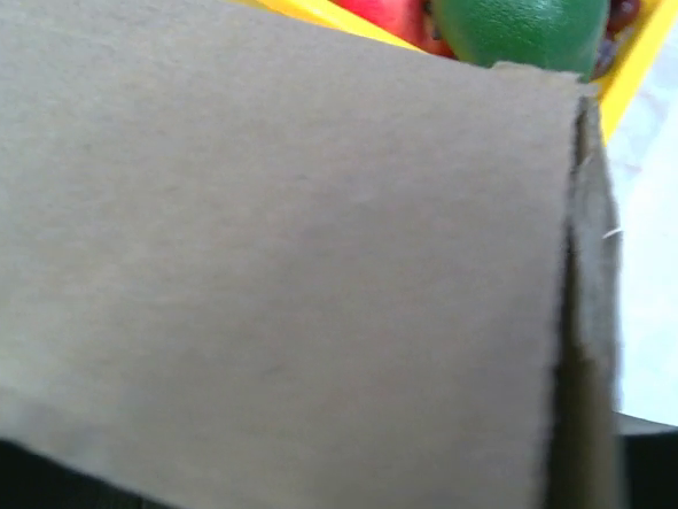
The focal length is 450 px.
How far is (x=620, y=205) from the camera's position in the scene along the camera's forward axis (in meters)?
0.26

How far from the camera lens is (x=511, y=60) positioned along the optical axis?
188 mm

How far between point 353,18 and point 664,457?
225 millimetres

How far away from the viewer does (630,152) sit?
0.27 metres

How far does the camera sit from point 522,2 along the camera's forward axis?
0.580ft

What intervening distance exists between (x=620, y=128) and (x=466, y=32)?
0.15 m

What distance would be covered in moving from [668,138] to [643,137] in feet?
0.05

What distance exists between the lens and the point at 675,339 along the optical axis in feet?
0.75

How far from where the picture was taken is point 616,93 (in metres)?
0.21

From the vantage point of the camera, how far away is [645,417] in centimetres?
21.4

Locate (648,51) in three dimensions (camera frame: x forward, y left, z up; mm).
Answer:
(219, -152, 100)

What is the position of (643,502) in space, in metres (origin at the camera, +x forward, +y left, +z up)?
(0.046, -0.032, -0.026)

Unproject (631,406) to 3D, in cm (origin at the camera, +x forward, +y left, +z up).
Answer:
(21.6, -14.3, -7.4)

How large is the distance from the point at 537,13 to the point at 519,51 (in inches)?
0.57

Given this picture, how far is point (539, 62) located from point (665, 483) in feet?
0.60

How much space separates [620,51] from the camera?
23.3 centimetres

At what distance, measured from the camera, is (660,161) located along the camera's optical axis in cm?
26.9

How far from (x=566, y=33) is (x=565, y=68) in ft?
0.05
